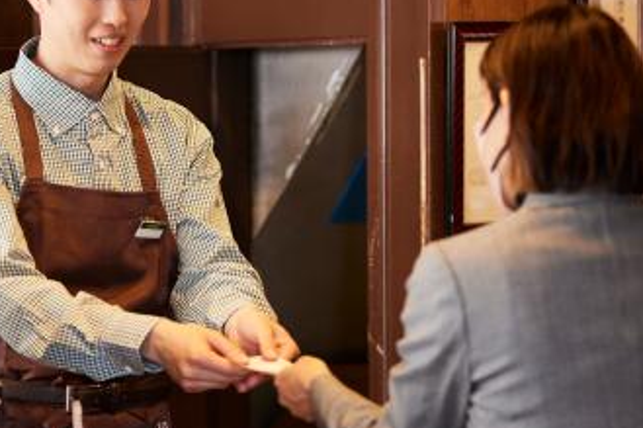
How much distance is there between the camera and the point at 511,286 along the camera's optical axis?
2.18 meters

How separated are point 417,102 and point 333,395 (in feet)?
9.59

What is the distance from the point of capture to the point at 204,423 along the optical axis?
5550 mm

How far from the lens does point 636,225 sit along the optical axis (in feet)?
7.42

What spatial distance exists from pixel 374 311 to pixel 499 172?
3.15 meters

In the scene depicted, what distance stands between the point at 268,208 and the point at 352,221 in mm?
338

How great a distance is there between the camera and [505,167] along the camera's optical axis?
2286 millimetres

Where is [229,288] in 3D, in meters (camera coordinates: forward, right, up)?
(3.42, -0.17, -0.13)

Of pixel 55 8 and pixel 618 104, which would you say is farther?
pixel 55 8

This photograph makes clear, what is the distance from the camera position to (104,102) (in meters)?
3.49

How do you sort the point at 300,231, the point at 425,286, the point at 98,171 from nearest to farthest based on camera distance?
the point at 425,286 → the point at 98,171 → the point at 300,231

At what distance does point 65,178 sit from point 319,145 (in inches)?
112

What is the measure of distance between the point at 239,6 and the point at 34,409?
8.69ft

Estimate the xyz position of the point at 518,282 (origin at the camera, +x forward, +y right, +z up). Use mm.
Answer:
(2187, 226, -78)

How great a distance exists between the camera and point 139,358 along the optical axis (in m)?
3.07

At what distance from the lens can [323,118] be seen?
241 inches

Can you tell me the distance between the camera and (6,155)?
3.37m

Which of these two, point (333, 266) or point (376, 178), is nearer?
point (376, 178)

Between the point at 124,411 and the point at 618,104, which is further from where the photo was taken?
the point at 124,411

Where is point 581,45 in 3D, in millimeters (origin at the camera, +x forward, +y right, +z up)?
(2229, 303, 196)

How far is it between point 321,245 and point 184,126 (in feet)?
9.53

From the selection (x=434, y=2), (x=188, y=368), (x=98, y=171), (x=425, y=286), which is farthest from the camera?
(x=434, y=2)

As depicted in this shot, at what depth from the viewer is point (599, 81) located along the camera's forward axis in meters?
2.22
